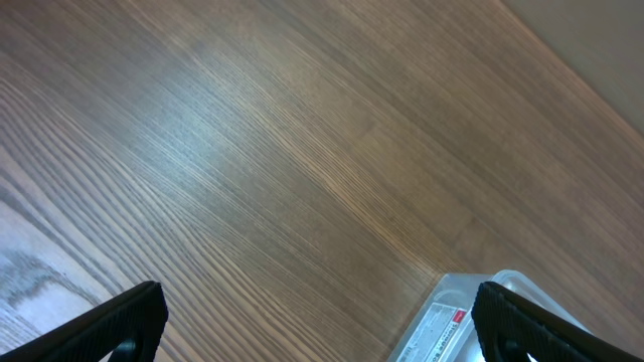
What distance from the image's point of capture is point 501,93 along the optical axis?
0.433 metres

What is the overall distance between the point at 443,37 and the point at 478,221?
244 millimetres

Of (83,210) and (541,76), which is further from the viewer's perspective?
(541,76)

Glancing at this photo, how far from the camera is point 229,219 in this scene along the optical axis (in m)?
0.334

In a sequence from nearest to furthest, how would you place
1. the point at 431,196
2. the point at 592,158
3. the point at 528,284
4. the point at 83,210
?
the point at 528,284 < the point at 83,210 < the point at 431,196 < the point at 592,158

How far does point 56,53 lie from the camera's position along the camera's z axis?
328 mm

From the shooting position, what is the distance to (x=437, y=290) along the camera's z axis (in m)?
0.359

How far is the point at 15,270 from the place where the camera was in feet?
0.950

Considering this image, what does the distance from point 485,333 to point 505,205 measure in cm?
36.3

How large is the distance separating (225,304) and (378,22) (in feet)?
1.232

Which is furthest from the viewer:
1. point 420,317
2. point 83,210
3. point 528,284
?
point 420,317

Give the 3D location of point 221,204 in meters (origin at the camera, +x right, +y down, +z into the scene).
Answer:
(-0.104, 0.023, 0.335)

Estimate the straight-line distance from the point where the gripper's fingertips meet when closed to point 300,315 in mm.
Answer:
258

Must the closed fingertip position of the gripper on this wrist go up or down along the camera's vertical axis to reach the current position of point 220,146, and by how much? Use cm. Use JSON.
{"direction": "up", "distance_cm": 7.2}

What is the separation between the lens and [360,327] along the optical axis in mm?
342

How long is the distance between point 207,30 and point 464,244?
0.384m

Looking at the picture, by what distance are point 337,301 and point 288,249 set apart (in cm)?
7.5

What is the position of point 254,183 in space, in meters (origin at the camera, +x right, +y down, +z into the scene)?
(-0.073, 0.001, 0.345)

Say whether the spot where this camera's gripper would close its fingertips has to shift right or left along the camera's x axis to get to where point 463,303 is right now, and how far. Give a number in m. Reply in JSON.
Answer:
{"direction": "right", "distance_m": 0.125}

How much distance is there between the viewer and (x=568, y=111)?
0.451 m

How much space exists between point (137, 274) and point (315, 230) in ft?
0.581

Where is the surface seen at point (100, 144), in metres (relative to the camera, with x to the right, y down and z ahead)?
(-0.221, -0.038, 0.321)

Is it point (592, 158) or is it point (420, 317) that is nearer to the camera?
point (420, 317)

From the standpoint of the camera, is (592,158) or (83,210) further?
(592,158)

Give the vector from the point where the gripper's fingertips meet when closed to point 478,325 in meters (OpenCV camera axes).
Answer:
(0.046, 0.008, -0.002)

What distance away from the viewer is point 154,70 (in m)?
0.345

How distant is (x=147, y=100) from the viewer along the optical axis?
1.109ft
